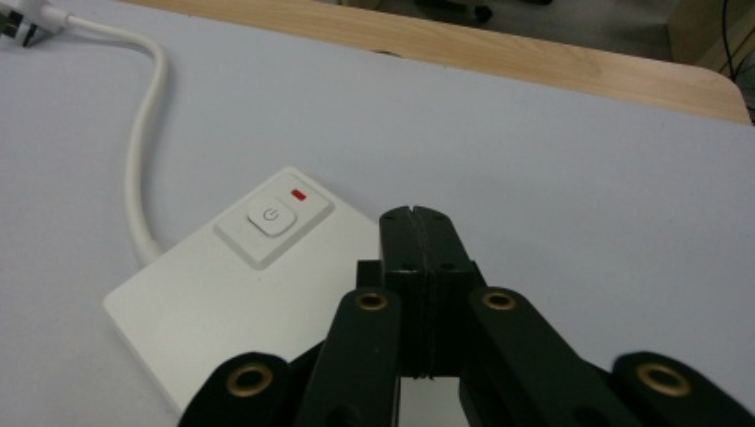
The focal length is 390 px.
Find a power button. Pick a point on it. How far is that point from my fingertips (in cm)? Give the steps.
Where the fingertips would meet: pixel (407, 235), depth ~ 11.2 cm
Power button: pixel (273, 217), depth ~ 14.4 cm
Ahead = object depth - fingertip depth = 14.4 - 11.2 = 3.2 cm
Right of the fingertips ~ -4.7 cm
Down from the fingertips ~ -0.5 cm
Total distance = sqrt(ahead**2 + right**2 + down**2) = sqrt(3.2**2 + (-4.7)**2 + (-0.5)**2) = 5.7 cm
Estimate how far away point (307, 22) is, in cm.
33.0
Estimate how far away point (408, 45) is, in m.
0.31
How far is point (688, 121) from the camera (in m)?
0.22
